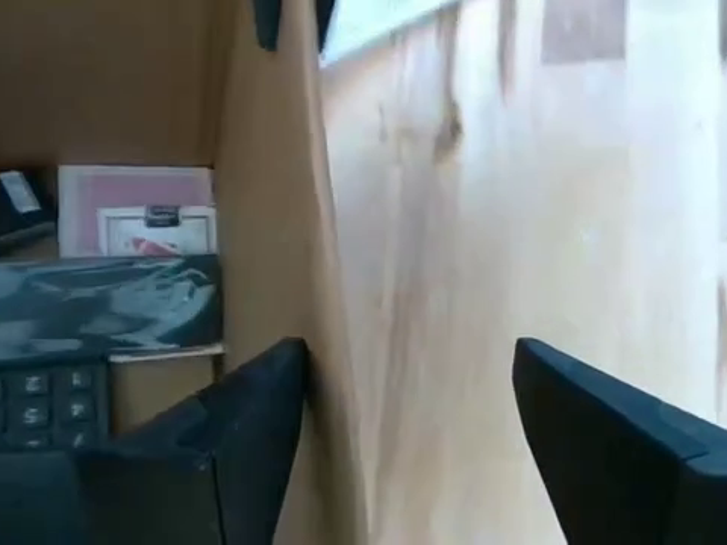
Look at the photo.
Q: The spot at x=81, y=285 or the spot at x=489, y=477, farther from camera? Answer in a sentence.
A: When the spot at x=81, y=285 and the spot at x=489, y=477 are compared by camera distance, the farther is the spot at x=489, y=477.
Q: Check: the spot at x=52, y=250 nearer than 0.52 metres to camera? Reply YES or NO.
A: YES.
Q: Looking at this photo, would you say the spot at x=411, y=26 is nearer to the camera than the spot at x=112, y=320? Reply YES or NO.
A: NO.
Q: Could you estimate how far the spot at x=694, y=109 is from the camera? Answer in a sentence.
A: The spot at x=694, y=109 has a depth from the camera of 0.270 metres.
Q: I want to know how far the spot at x=446, y=291 is from the camera. Answer in a sentence.
A: Relative to the camera, the spot at x=446, y=291 sits at a depth of 0.309 metres.
Q: How far is the spot at x=489, y=477 to the spot at x=52, y=250? Answer in a sentence.
A: The 3D distance between the spot at x=489, y=477 and the spot at x=52, y=250 comes to 0.273 metres.
